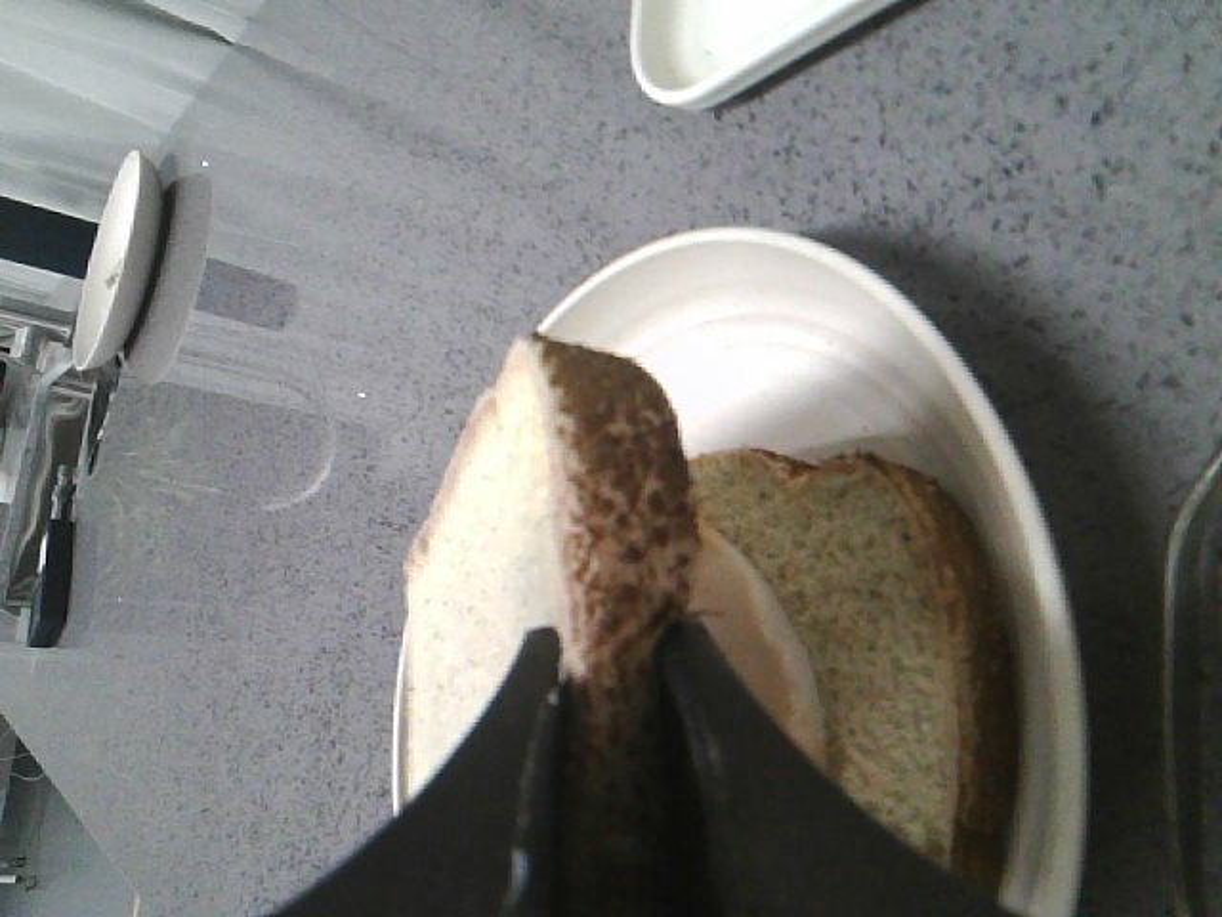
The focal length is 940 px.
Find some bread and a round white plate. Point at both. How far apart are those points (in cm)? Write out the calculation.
Bread: pixel (867, 553), depth ≈ 15.1 cm
Round white plate: pixel (778, 344), depth ≈ 19.1 cm
Offset in the image plane ≈ 3.8 cm
Depth offset = 19.1 - 15.1 = 4.0 cm
Total distance = √(offset in the image plane² + depth offset²) = √(3.8² + 4.0²) = 5.5 cm
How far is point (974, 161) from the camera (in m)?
0.176
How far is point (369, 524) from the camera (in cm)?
34.4
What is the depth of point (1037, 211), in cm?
16.3
